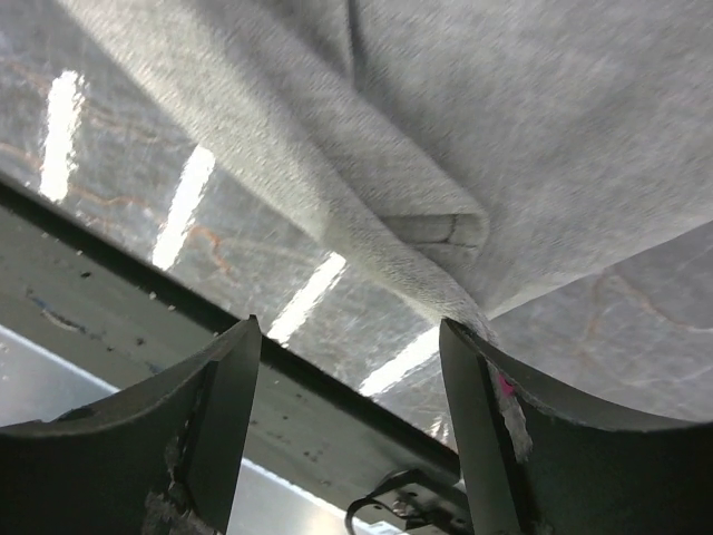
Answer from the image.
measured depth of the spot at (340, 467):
29.4 centimeters
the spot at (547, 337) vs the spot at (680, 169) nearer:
the spot at (680, 169)
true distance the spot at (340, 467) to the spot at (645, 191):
24.9 centimeters
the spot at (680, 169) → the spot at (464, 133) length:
6.0 centimeters
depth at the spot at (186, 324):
23.9 centimeters
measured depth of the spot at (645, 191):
12.4 centimeters
